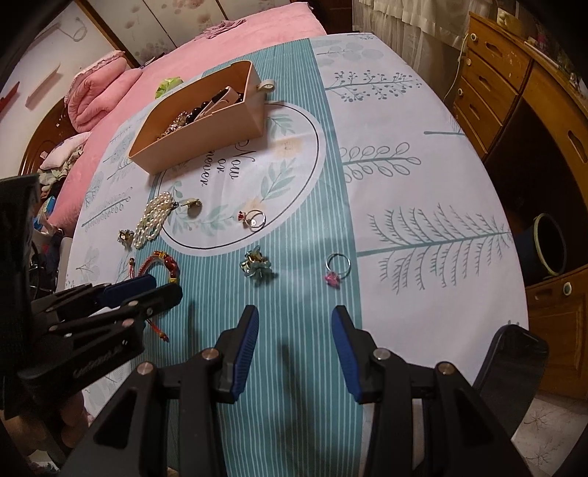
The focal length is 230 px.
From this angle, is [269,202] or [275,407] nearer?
[275,407]

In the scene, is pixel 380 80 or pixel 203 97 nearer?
pixel 380 80

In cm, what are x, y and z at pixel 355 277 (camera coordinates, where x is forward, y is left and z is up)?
(14.9, -4.2, -1.6)

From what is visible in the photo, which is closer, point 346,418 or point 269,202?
point 346,418

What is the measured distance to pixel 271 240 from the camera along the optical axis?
0.565 feet

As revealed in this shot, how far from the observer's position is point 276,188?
186 mm

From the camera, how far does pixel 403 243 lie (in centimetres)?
14.6

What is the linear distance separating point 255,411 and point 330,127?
0.255m

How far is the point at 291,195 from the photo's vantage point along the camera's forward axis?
0.590 feet

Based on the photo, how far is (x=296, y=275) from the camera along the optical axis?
159 mm

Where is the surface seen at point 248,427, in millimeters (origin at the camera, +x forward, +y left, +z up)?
(131, 35, -134)

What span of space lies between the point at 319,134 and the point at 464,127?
0.942 meters

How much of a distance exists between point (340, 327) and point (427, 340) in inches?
2.83

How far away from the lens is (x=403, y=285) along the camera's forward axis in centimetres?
13.8

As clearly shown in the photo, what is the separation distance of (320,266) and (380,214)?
0.194 feet

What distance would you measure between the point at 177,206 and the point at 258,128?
11.7cm

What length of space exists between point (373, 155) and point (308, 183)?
64mm

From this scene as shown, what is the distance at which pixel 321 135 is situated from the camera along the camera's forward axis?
19.3cm

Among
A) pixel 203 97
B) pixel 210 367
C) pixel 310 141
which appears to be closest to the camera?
pixel 210 367

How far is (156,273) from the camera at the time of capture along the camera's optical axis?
0.194 meters

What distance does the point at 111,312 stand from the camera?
0.098 m

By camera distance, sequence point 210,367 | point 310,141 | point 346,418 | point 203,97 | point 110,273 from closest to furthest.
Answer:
1. point 210,367
2. point 346,418
3. point 310,141
4. point 110,273
5. point 203,97

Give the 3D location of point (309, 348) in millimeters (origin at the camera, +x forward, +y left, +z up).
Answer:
(142, -10, -64)
